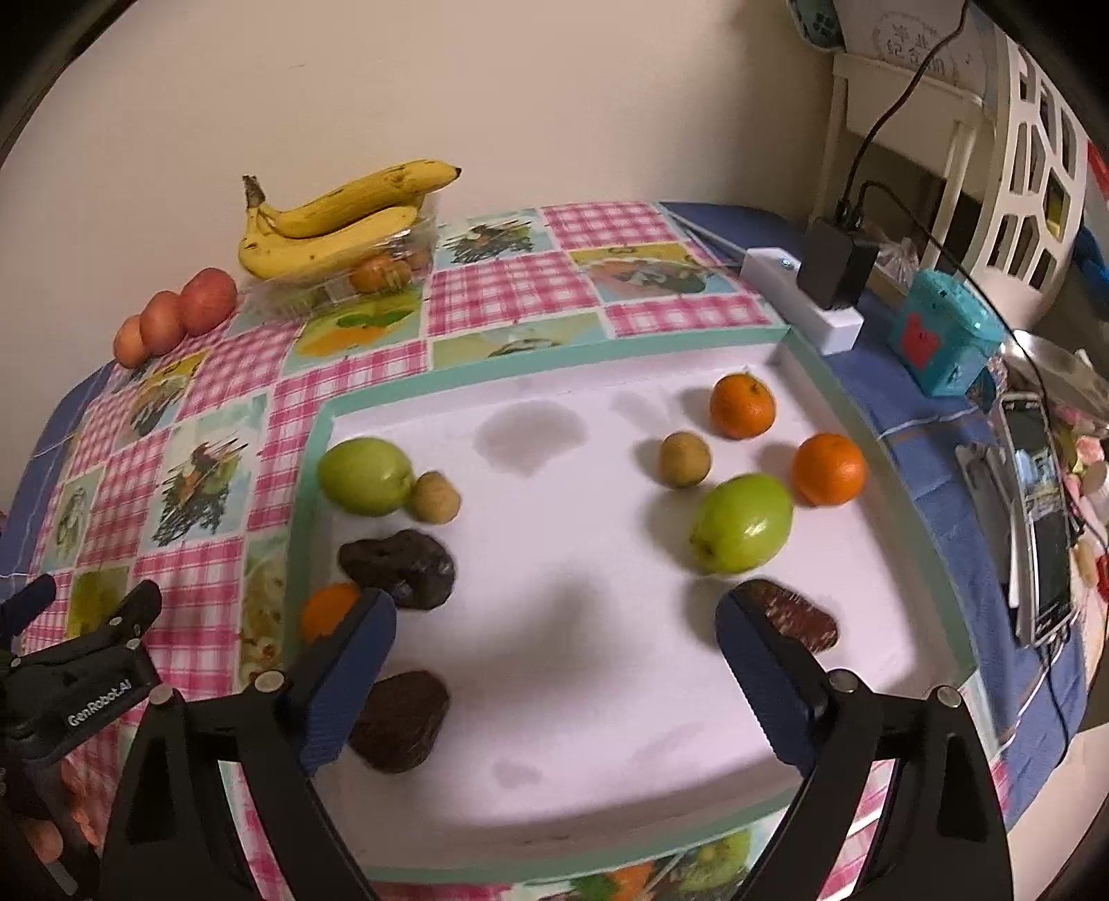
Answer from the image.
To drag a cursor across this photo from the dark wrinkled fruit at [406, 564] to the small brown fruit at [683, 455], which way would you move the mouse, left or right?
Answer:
right
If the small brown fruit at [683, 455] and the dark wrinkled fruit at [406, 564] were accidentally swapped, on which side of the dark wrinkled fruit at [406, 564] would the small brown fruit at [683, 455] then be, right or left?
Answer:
left
